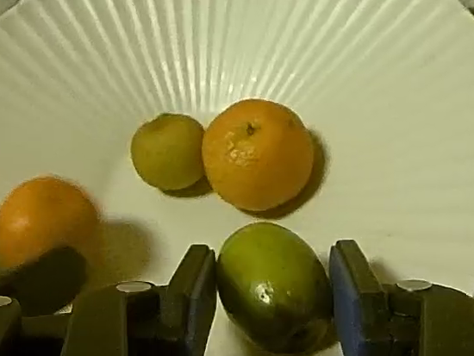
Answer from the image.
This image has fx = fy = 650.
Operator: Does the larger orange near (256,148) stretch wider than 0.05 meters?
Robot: No
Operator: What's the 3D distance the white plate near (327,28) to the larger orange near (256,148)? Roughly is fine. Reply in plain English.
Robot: Roughly 0.06 meters.
